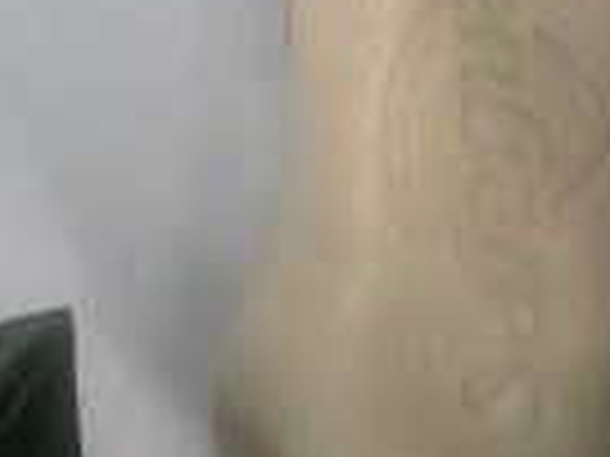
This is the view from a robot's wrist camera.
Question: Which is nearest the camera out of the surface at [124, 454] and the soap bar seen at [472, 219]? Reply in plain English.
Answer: Of the surface at [124, 454] and the soap bar seen at [472, 219], the camera is closer to the soap bar seen at [472, 219].

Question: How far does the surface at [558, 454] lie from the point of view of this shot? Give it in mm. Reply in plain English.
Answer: From the lens, the surface at [558, 454] is about 101 mm away.

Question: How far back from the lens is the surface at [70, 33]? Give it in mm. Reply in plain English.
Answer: The surface at [70, 33] lies at roughly 133 mm from the camera.

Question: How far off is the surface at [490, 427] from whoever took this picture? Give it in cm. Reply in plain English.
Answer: From the viewpoint of this photo, the surface at [490, 427] is 9.9 cm away.

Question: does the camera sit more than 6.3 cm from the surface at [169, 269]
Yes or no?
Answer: yes

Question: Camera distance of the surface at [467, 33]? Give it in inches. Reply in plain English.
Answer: From where the picture was taken, the surface at [467, 33] is about 3.9 in away.

